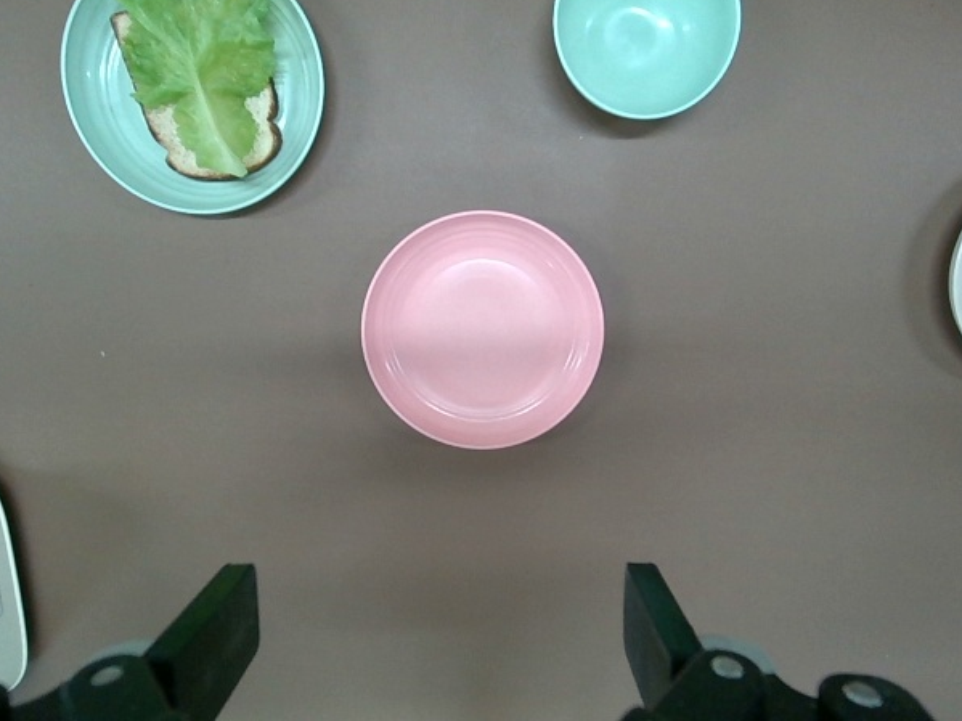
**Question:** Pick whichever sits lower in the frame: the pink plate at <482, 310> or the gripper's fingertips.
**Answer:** the gripper's fingertips

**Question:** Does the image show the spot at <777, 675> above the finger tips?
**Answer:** no

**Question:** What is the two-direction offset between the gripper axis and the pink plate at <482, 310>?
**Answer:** right 1.0 cm, up 5.7 cm

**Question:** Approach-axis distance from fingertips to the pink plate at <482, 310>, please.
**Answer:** 36.8 cm

